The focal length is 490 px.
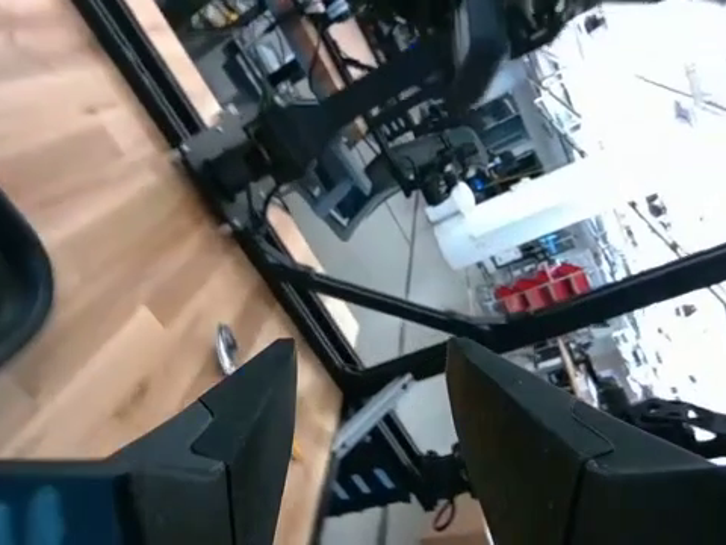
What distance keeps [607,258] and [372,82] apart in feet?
20.34

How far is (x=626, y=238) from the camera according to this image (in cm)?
574.4

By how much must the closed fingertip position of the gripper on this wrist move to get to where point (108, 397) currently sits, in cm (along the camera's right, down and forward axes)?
(-21.1, 8.2, 27.4)

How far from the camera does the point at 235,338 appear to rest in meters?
0.57

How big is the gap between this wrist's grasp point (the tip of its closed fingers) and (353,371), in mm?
659

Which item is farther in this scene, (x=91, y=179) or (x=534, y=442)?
(x=91, y=179)

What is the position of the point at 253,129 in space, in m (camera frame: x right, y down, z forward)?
(-0.133, -0.172, 0.582)

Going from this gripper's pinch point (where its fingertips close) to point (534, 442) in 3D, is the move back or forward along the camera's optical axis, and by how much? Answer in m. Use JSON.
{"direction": "back", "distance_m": 0.039}

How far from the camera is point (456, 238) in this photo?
633.5cm

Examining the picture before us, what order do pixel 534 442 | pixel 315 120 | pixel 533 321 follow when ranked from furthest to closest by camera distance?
pixel 533 321 → pixel 315 120 → pixel 534 442

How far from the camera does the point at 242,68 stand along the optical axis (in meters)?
2.47

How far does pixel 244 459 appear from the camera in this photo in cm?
6.2

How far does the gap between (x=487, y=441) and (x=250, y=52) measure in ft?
9.01

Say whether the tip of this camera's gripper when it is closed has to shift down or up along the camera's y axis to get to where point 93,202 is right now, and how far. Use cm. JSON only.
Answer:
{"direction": "up", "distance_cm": 8.7}

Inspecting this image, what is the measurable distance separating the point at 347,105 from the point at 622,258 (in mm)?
6105

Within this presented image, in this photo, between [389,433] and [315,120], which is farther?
[389,433]

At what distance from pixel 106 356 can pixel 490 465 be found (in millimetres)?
393

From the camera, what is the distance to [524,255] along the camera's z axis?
6391 mm

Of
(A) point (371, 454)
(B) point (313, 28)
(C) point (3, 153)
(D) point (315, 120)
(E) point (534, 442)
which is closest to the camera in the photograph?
(E) point (534, 442)

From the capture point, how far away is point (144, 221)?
0.50 meters

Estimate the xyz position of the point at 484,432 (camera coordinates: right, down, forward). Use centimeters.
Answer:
(2.1, 2.8, 8.8)

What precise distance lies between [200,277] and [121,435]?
210mm

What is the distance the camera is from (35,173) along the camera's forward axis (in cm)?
40.1

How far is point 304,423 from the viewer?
0.63 metres

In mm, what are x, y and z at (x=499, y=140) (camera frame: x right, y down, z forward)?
(1598, -1556, 5878)

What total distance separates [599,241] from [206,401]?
6.63 metres

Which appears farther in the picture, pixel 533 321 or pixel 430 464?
pixel 430 464
